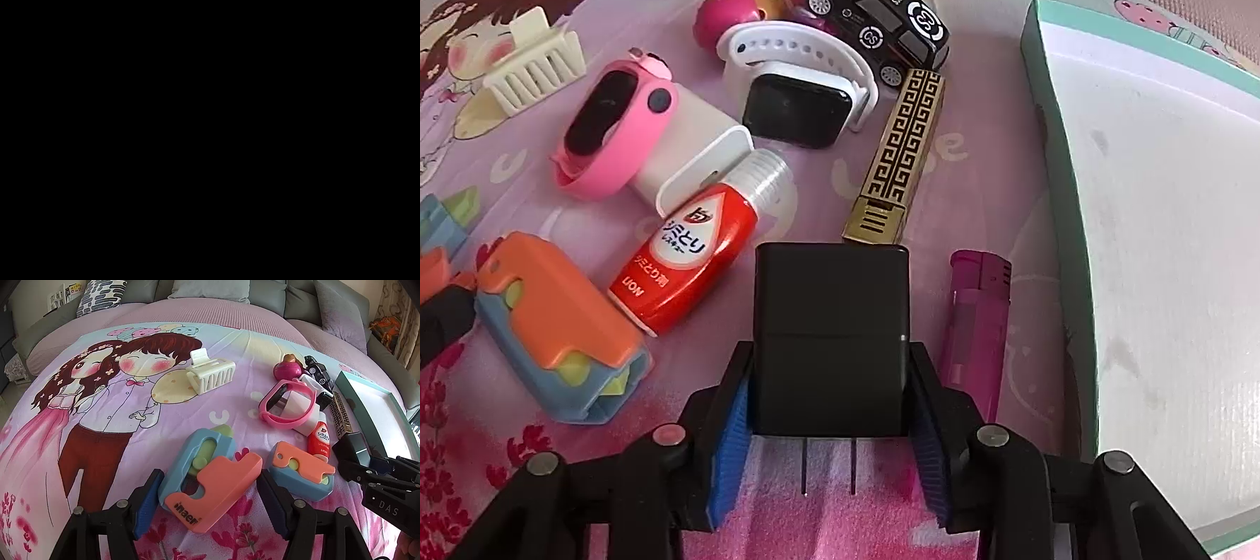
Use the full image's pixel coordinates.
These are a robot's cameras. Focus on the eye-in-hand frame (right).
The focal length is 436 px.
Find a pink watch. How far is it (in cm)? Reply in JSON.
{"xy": [613, 130], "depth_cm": 12.4}
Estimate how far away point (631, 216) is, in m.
0.153
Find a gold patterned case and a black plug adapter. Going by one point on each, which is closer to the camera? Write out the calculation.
Gold patterned case: pixel (899, 158), depth ≈ 13.9 cm
Black plug adapter: pixel (830, 342), depth ≈ 10.5 cm
Comparison: 10.5 < 13.9
Closer to the camera: black plug adapter
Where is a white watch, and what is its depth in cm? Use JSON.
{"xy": [796, 87], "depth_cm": 14.3}
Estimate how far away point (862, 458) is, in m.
0.111
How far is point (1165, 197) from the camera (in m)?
0.147
